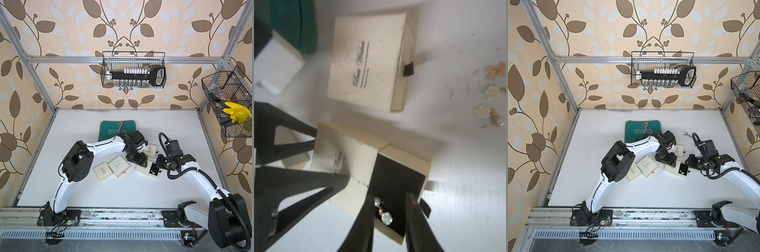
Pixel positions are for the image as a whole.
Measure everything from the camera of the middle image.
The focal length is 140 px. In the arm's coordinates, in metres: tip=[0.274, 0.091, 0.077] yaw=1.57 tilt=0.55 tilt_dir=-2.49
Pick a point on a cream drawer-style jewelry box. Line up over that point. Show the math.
Cream drawer-style jewelry box: at (348, 165)
Where the gripper would land: (399, 184)
Offset right in the image ≈ -0.054 m
Offset up in the image ≈ 0.009 m
Image right, in the arm's axes = (cos(yaw), sin(yaw)) = (cos(1.57), sin(1.57)) = (0.001, 1.000)
Image up, in the arm's axes = (-sin(yaw), cos(yaw)) = (-1.000, 0.001)
Move = offset right · image right + offset up · image up = -0.054 · (0.001, 1.000) + 0.009 · (-1.000, 0.001) = (-0.009, -0.054) m
Goal = tip + move = (0.274, 0.091) + (-0.009, -0.054) = (0.265, 0.037) m
Length of the move = √((-0.009)² + (-0.054)²) = 0.055 m
Lined up already (within 0.02 m)? 0.055 ≥ 0.02, so no
